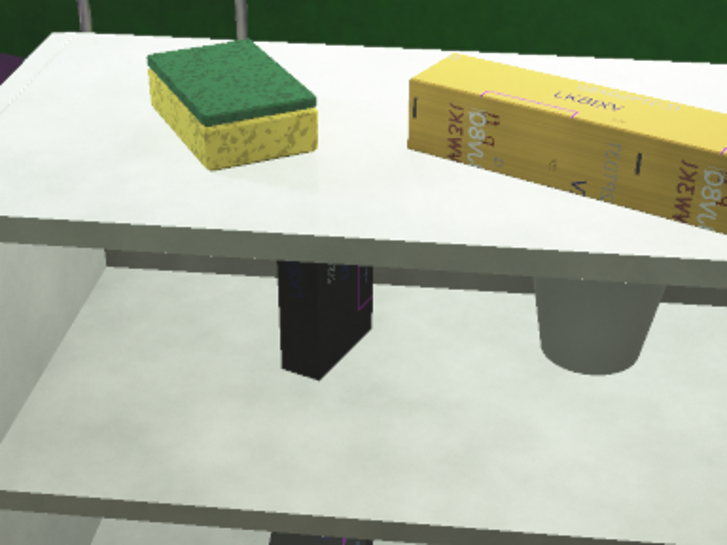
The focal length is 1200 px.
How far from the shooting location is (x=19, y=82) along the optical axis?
2.274ft

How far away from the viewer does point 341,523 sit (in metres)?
0.62

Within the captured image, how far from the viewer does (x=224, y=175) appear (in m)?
0.59

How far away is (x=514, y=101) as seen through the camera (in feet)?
1.88

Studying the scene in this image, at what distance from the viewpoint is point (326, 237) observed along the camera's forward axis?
1.767 feet

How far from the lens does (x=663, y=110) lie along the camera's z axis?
0.56 m
